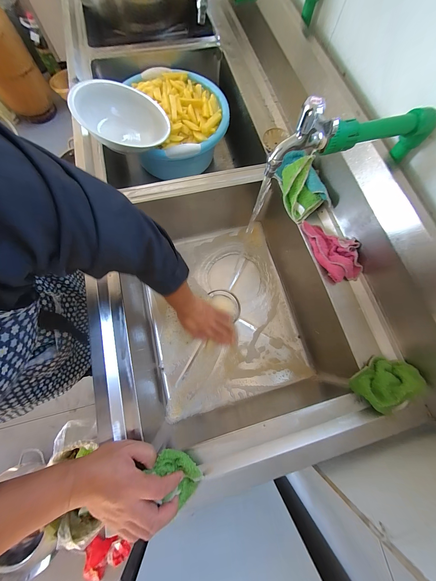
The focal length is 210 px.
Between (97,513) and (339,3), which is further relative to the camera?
(339,3)

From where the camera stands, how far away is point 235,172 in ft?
1.655

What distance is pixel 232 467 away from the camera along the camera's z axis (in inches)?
12.81

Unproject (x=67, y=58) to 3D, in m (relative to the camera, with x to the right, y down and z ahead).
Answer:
(-0.870, -1.343, 1.191)

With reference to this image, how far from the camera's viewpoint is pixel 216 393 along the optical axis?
1.715 feet

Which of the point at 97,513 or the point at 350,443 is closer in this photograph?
the point at 97,513

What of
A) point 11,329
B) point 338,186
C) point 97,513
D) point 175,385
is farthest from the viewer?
point 175,385

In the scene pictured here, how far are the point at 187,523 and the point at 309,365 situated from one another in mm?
454

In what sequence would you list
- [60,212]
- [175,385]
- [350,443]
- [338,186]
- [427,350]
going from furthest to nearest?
[175,385]
[338,186]
[427,350]
[350,443]
[60,212]

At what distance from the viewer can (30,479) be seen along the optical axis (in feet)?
0.860

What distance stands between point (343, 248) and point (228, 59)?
26.08 inches

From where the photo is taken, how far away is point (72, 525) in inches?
25.50

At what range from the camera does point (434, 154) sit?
322mm

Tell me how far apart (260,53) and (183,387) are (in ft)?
3.079

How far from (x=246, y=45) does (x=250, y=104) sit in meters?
0.194

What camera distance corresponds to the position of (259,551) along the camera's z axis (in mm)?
378

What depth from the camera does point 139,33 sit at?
2.304 ft

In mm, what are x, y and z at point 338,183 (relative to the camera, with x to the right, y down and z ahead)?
(251, -223, 428)

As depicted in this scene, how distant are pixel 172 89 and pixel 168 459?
35.69 inches

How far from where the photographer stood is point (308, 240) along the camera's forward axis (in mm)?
456

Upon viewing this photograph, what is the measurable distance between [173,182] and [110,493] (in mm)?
563

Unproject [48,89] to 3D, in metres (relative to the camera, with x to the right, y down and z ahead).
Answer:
(-1.000, -1.189, 1.216)

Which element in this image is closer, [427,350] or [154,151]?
[427,350]
